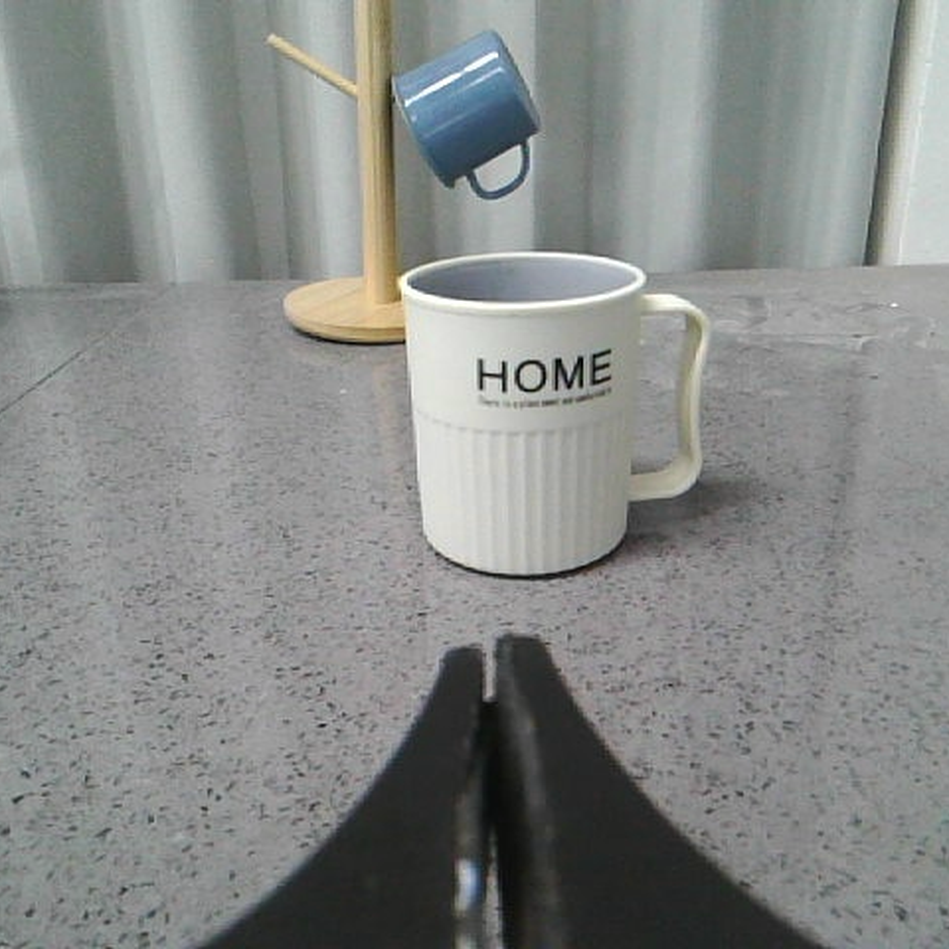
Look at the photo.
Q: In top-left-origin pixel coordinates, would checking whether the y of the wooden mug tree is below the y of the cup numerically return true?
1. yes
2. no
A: 1. yes
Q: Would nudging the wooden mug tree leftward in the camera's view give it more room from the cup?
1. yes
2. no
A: 1. yes
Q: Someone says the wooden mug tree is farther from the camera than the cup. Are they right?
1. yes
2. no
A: 1. yes
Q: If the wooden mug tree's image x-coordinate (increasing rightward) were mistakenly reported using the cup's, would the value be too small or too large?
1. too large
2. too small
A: 1. too large
